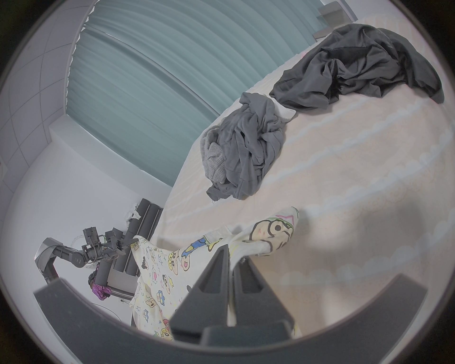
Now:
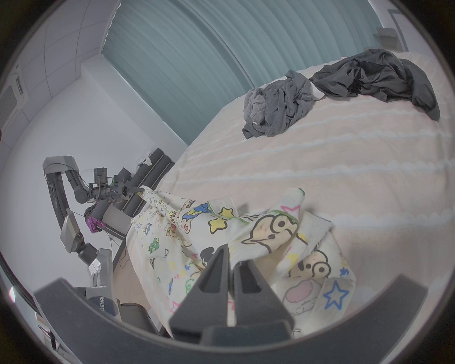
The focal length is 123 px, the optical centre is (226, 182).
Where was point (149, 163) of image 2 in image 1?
[138, 217]
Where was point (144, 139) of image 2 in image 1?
[127, 193]
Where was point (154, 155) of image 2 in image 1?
[141, 206]
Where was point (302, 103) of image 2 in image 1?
[270, 138]
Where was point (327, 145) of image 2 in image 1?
[325, 219]
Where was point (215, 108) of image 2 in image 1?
[186, 144]
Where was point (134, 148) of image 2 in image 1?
[119, 204]
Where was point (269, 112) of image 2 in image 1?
[230, 170]
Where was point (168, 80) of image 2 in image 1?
[134, 129]
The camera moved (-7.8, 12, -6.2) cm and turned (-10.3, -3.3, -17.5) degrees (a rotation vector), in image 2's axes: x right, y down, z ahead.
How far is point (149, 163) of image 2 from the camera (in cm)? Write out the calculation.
Same point in image 1: (138, 217)
Lens distortion: too large to triangulate
Estimated depth: about 181.8 cm
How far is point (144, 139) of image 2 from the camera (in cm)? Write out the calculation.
Same point in image 1: (127, 193)
Lens distortion: too large to triangulate
Estimated depth: about 180.4 cm
